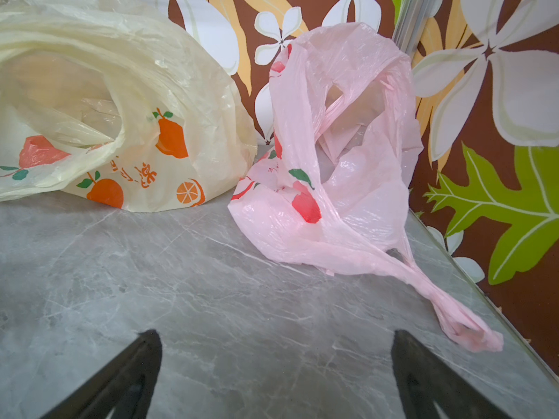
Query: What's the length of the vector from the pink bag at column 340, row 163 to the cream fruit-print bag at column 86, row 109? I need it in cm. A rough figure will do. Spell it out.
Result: Forty centimetres
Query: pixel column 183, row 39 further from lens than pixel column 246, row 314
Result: No
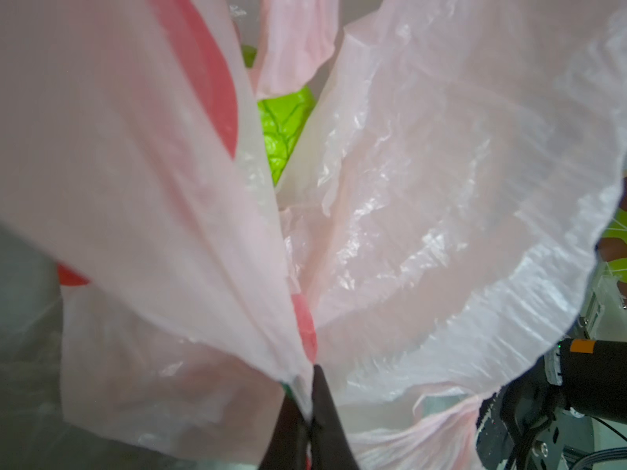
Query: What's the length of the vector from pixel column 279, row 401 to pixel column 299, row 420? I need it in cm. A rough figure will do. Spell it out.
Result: Six centimetres
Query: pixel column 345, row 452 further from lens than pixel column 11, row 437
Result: No
